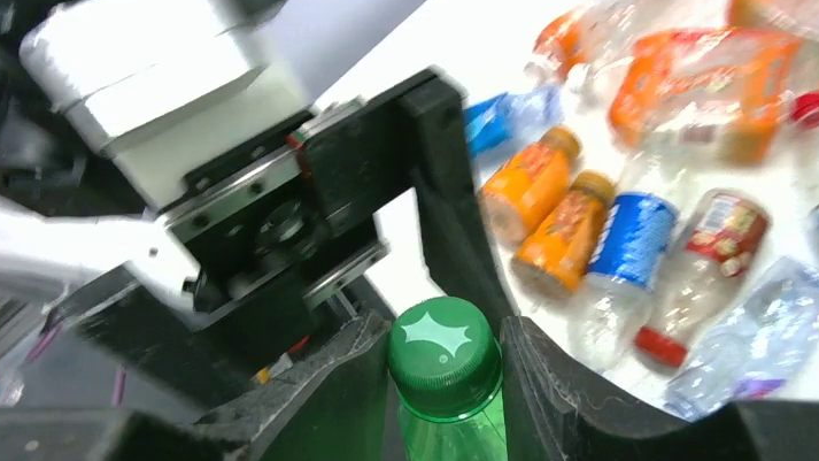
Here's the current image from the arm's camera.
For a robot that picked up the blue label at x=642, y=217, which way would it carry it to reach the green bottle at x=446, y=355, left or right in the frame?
left
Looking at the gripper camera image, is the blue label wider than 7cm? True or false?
false
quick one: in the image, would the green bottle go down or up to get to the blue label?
up
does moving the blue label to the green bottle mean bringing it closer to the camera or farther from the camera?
closer
